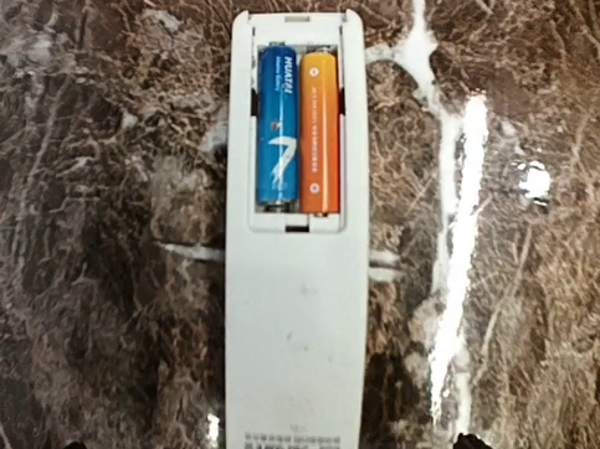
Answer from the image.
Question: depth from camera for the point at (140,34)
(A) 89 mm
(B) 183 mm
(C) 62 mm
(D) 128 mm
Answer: D

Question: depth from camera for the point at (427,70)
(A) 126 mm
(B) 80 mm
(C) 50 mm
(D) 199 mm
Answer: A

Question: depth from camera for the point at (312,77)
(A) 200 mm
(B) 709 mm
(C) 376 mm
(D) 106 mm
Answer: D

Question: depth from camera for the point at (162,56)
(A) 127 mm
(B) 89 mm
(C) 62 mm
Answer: A

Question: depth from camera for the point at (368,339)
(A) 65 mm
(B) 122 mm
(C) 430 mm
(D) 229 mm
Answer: B

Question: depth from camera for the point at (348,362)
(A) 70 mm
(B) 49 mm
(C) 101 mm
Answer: C

